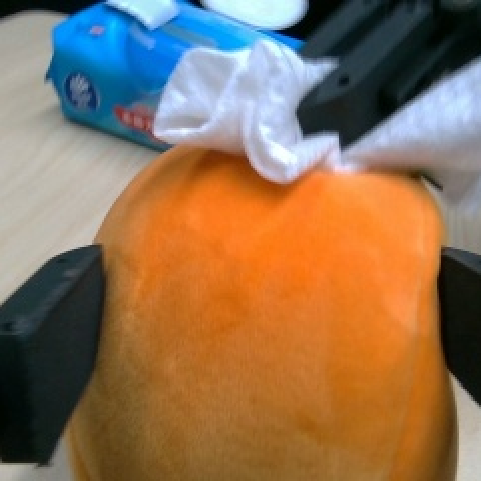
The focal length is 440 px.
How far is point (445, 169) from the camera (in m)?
0.105
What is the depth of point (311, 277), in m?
0.079
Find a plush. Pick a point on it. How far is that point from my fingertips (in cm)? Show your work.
Where the fingertips would meet: pixel (265, 269), depth ≈ 11.4 cm
Plush: pixel (271, 377), depth ≈ 7.5 cm
Forward = object depth − fingertip depth = 7.5 − 11.4 = -3.9 cm
Right of the fingertips ≈ -0.2 cm
Down from the fingertips ≈ 1.6 cm
Total distance = √(forward² + right² + down²) = √((-3.9)² + (-0.2)² + 1.6²) = 4.2 cm
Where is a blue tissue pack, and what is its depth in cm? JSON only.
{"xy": [115, 61], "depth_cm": 28.7}
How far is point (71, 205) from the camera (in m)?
0.269
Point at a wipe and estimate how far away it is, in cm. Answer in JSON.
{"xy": [235, 93], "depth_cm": 9.3}
